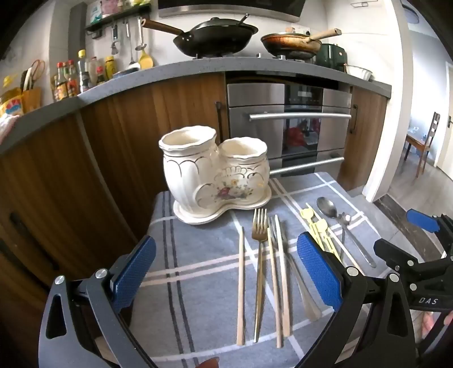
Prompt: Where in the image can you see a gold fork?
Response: (259, 254)

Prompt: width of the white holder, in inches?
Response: 6.5

